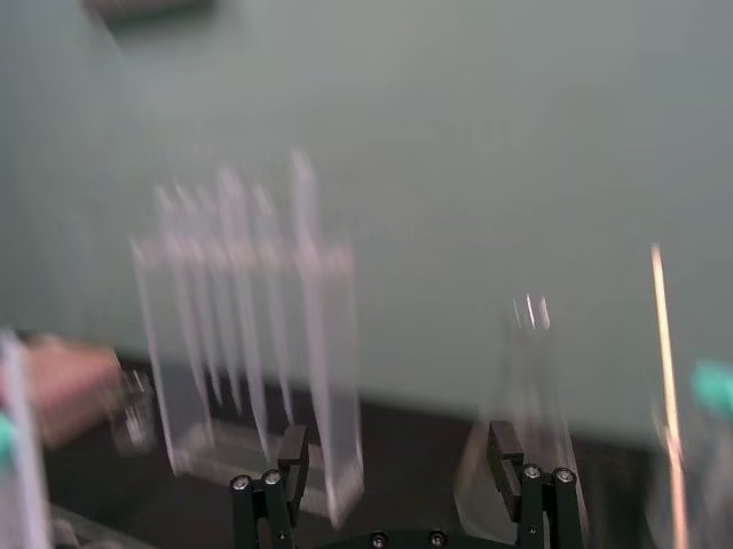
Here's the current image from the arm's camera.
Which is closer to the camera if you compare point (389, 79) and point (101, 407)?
point (101, 407)
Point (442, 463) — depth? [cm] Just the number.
35.7
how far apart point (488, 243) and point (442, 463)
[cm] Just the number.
35.9
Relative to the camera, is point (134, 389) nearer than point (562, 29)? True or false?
true
